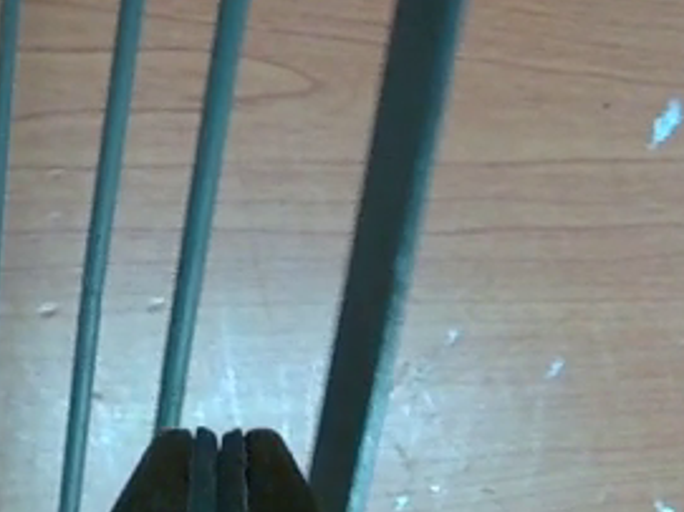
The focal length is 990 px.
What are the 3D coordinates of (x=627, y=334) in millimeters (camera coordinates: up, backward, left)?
(-20, -286, -76)

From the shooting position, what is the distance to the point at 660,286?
285 mm

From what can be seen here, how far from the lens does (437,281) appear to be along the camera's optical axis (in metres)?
0.254

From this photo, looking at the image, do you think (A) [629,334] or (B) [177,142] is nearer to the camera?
(B) [177,142]

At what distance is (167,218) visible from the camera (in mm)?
218

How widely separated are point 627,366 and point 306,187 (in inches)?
4.53

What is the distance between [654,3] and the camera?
0.250m

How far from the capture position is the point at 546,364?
0.279 m

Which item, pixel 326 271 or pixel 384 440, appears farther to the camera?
pixel 384 440

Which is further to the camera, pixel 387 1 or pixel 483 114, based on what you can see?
pixel 483 114

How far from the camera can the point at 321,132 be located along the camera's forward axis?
8.87 inches

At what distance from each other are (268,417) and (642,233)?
0.111 meters

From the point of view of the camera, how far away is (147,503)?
77 millimetres

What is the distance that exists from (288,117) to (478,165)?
52mm

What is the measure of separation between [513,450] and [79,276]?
5.25 inches

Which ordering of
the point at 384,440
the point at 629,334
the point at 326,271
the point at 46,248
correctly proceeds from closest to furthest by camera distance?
the point at 46,248 → the point at 326,271 → the point at 384,440 → the point at 629,334

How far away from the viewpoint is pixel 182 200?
21.7 cm

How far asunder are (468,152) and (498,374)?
64 mm

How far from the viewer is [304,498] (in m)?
0.078

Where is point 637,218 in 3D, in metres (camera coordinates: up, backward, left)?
(0.011, -0.273, -0.077)

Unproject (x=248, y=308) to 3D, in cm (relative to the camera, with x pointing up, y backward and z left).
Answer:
(-1.2, -23.5, 2.2)

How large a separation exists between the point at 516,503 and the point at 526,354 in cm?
4.6

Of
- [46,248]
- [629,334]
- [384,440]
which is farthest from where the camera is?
[629,334]
